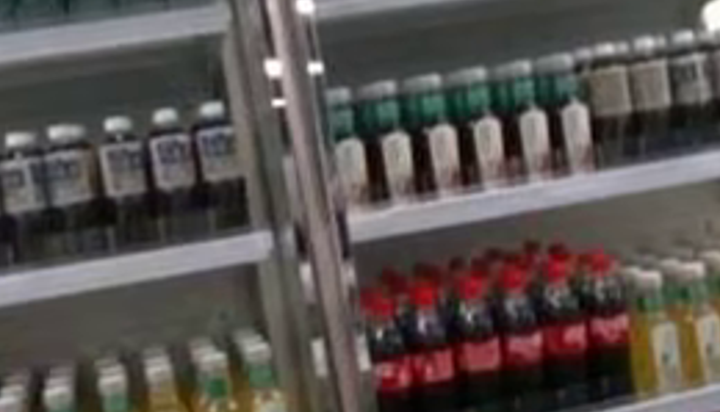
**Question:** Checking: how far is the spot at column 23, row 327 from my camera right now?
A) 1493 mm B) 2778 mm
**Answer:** A

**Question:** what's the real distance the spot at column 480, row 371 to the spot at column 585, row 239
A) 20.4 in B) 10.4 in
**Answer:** A

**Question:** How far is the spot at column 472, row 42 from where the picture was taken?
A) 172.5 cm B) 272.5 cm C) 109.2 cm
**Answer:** A

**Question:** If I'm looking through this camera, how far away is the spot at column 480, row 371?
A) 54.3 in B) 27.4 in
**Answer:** A

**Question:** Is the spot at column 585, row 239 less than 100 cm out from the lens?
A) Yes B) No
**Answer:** B

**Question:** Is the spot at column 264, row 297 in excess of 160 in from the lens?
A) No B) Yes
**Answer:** A

